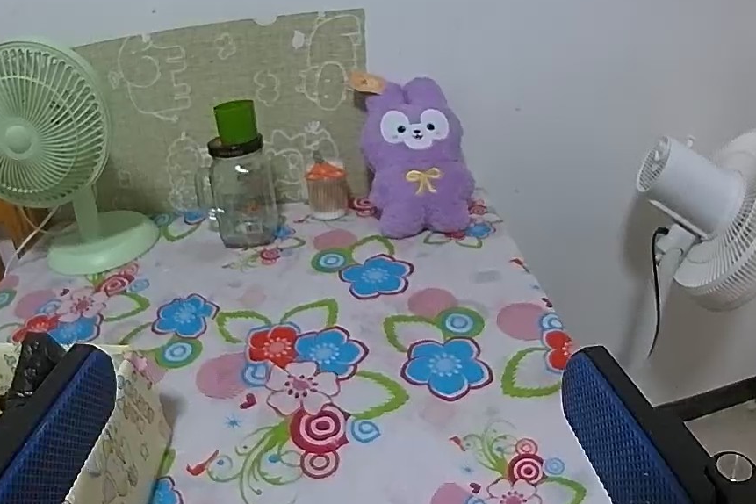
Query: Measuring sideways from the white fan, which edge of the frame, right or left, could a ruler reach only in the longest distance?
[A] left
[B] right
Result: [A] left
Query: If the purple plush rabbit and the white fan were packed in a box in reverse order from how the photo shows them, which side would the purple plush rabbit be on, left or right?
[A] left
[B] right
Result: [B] right
